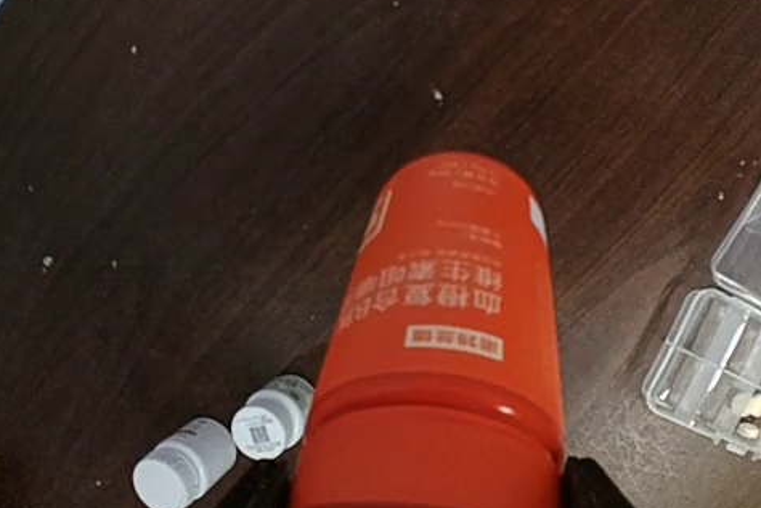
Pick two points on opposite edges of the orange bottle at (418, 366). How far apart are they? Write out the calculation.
Actual span ≈ 4.5 cm
Opposite edges: (325, 366), (557, 366)
Span in pixels = 557 - 325 = 232 px
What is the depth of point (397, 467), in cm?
7.3
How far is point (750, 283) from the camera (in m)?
0.229
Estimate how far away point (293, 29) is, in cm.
26.7
